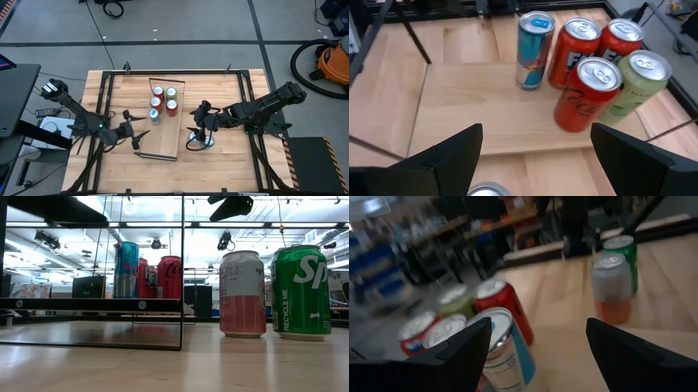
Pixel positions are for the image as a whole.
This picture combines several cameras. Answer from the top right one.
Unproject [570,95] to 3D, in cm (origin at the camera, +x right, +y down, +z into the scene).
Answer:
(6.5, -0.5, 23.7)

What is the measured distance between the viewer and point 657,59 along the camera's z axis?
237 millimetres

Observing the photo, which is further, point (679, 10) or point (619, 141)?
point (679, 10)

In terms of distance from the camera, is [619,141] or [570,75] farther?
[570,75]

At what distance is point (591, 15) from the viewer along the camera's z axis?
0.584 meters

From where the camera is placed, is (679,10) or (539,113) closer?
(539,113)

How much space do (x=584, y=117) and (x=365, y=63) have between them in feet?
1.607

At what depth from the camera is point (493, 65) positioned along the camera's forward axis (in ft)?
1.236

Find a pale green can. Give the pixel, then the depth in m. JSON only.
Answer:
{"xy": [635, 82], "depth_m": 0.229}

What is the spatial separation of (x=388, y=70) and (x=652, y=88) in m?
0.509

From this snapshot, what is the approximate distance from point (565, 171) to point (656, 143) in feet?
0.660

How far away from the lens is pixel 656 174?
6.1 cm

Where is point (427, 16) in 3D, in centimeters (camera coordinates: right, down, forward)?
(-27.4, -23.8, 50.5)

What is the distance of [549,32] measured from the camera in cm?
24.5

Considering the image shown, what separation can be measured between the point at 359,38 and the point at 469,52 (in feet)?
0.804

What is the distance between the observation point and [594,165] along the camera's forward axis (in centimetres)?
31.8

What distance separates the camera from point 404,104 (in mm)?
355

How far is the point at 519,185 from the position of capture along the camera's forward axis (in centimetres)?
29.1
